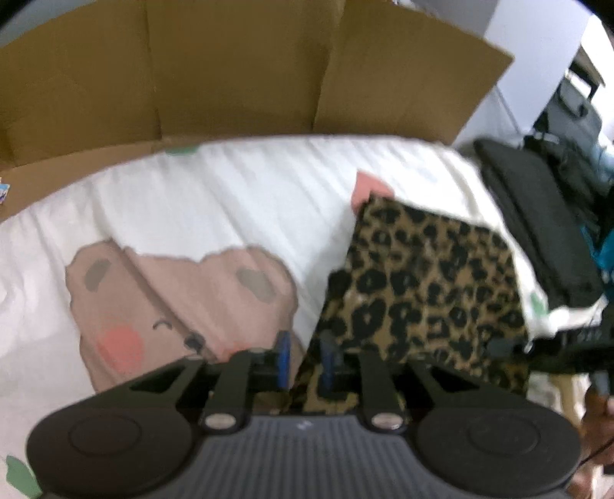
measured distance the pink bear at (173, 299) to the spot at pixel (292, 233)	10.5 cm
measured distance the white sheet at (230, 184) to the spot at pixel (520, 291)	31.7 cm
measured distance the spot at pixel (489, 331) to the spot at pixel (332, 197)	19.0 cm
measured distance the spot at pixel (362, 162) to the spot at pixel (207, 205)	16.8 cm
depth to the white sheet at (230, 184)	23.7 cm
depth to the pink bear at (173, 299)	18.1 cm
